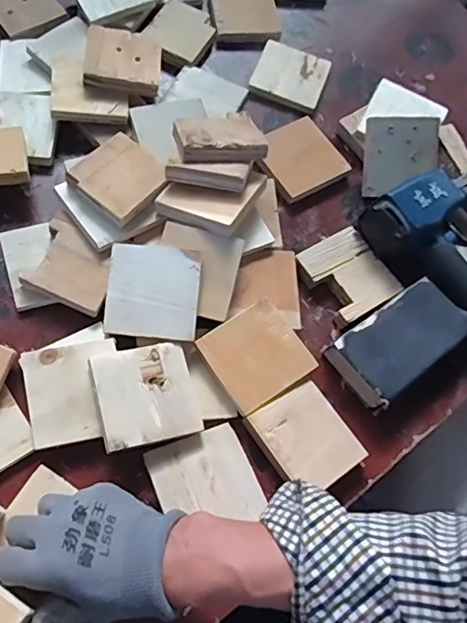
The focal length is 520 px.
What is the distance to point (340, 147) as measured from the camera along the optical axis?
674 mm

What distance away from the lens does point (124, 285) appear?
50.7 cm

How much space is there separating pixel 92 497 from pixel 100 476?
2.58 inches

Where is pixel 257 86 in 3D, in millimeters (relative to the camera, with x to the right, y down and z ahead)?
(27, -283, 662)

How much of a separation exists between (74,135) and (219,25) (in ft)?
0.856

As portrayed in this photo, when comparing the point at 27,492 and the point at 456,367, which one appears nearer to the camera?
the point at 27,492

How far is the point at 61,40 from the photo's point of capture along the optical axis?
62.4 centimetres

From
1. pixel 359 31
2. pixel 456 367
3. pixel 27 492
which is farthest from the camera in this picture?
pixel 359 31

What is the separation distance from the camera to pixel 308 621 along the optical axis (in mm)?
362

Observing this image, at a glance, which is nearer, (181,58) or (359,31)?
(181,58)

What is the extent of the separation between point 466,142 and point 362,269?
266mm

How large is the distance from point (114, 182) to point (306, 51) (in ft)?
1.230

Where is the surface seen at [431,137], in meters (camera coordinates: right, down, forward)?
(0.223, -0.202, 0.645)

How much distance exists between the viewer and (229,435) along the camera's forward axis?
1.642 ft

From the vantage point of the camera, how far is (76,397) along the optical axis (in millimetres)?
472

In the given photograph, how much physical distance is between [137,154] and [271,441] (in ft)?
1.073

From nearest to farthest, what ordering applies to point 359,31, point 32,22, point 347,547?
point 347,547 → point 32,22 → point 359,31

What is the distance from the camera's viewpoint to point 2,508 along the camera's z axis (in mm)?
444

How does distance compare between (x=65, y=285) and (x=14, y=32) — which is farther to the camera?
(x=14, y=32)

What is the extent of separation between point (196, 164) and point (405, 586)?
39.1 cm

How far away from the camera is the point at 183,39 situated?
0.656m

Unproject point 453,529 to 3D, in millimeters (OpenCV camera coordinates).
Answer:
(146, 148, 390)

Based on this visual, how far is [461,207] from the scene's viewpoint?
63.6cm
